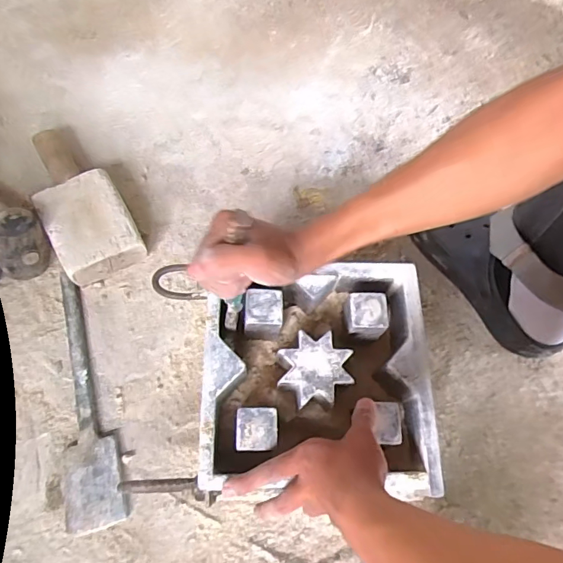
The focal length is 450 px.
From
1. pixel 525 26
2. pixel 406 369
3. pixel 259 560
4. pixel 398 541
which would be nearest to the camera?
pixel 398 541

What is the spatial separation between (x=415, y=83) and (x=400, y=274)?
428 millimetres

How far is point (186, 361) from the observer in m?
0.581

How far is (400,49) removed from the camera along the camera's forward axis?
31.42 inches

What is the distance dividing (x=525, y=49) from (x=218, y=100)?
567 mm

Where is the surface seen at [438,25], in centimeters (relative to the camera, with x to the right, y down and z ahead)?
(28.9, -47.1, 83.5)

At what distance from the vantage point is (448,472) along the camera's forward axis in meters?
0.548

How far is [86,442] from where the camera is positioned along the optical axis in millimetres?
537

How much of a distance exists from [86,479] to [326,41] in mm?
765

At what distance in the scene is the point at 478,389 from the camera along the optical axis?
0.581 metres

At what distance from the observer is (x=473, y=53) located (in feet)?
2.627

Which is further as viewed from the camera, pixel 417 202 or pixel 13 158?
pixel 13 158

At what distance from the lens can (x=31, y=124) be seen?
0.711 metres

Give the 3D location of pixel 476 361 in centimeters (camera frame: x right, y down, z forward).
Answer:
(25.5, 10.5, 59.4)

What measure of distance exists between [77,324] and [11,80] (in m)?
0.450

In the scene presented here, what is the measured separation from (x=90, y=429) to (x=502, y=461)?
0.497 meters

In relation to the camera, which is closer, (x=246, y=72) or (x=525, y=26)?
(x=246, y=72)

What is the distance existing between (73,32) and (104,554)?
79.0 cm

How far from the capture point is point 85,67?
73.6cm

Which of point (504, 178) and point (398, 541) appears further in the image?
point (504, 178)

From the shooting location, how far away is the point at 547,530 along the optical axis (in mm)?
510

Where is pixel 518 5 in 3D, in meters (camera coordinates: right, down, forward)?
(0.459, -0.535, 0.876)

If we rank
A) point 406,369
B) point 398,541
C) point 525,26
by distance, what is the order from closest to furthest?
point 398,541
point 406,369
point 525,26
